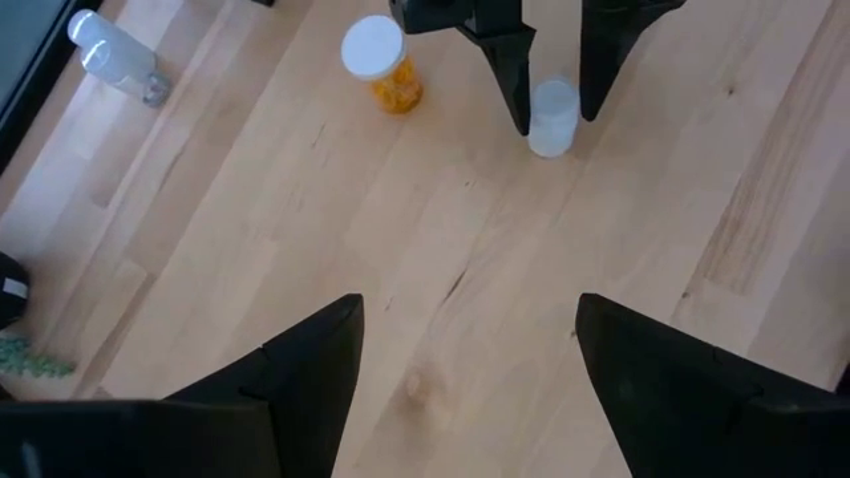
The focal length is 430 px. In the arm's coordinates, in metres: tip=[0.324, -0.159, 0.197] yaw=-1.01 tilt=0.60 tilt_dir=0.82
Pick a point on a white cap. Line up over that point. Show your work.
White cap: at (373, 41)
Spot straight below the gripper: (495, 334)
Error right in the picture ≈ -0.073 m
Error up in the picture ≈ 0.194 m
Picture right, in the arm's axes = (cos(yaw), sin(yaw)) = (cos(-1.01), sin(-1.01)) = (0.532, -0.847)
Picture up, in the arm's axes = (-sin(yaw), cos(yaw)) = (0.847, 0.532)
Move = error right * picture right + error up * picture up = -0.073 * (0.532, -0.847) + 0.194 * (0.847, 0.532) = (0.125, 0.165) m
New position = tip + move = (0.324, -0.159) + (0.125, 0.165) = (0.449, 0.006) m
Length of the move = sqrt(0.125^2 + 0.165^2) = 0.207 m
Lined up to begin with (within 0.02 m)? 0.207 >= 0.02, so no
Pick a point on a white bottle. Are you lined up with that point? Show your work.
White bottle: at (120, 60)
Spot straight below the gripper: (495, 334)
Error right in the picture ≈ -0.317 m
Error up in the picture ≈ 0.236 m
Picture right, in the arm's axes = (cos(yaw), sin(yaw)) = (cos(-1.01), sin(-1.01)) = (0.532, -0.847)
Picture up, in the arm's axes = (-sin(yaw), cos(yaw)) = (0.847, 0.532)
Move = error right * picture right + error up * picture up = -0.317 * (0.532, -0.847) + 0.236 * (0.847, 0.532) = (0.031, 0.394) m
New position = tip + move = (0.324, -0.159) + (0.031, 0.394) = (0.355, 0.235) m
Length of the move = sqrt(0.031^2 + 0.394^2) = 0.395 m
Lined up (within 0.02 m)? 0.395 >= 0.02, so no
